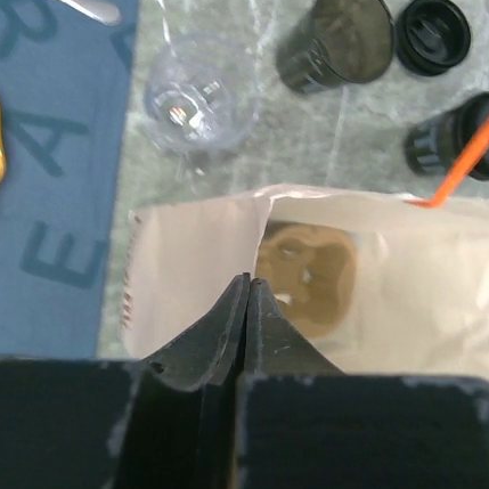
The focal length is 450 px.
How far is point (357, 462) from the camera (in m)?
0.03
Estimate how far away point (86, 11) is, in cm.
36.6
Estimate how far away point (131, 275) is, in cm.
34.3
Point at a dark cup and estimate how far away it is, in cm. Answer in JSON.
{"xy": [341, 45], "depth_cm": 44.0}
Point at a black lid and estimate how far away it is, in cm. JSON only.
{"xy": [432, 27], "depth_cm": 51.6}
